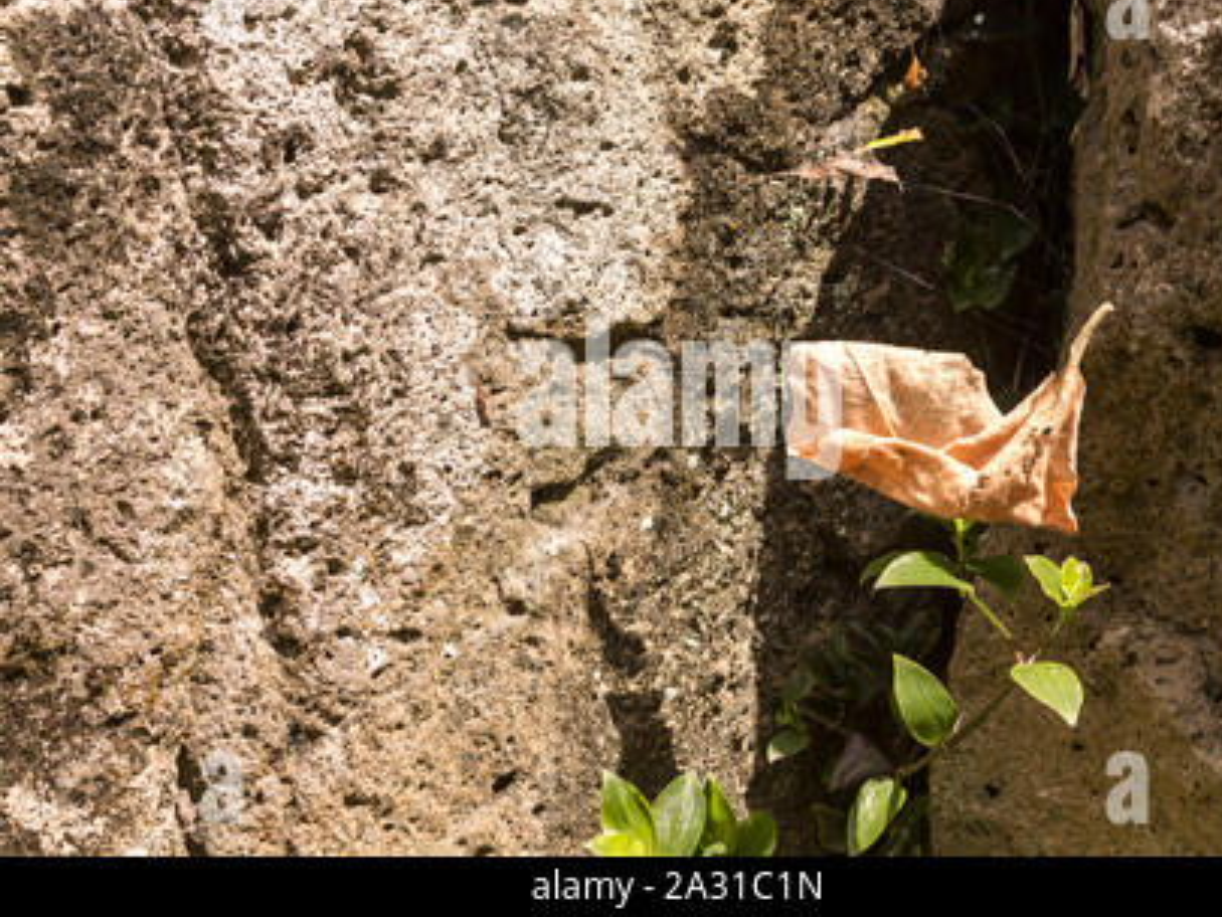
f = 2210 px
The orange leaf fragment located at (939, 429) has a depth from the camera of 84.9 centimeters.
In reality, the orange leaf fragment located at (939, 429) is 6.1 centimeters wide.
Seen from the camera, the green leaf located at (921, 571) lies at a depth of 84.9 centimeters.
The small green plant located at (921, 689) sits 85.5 centimeters from the camera.
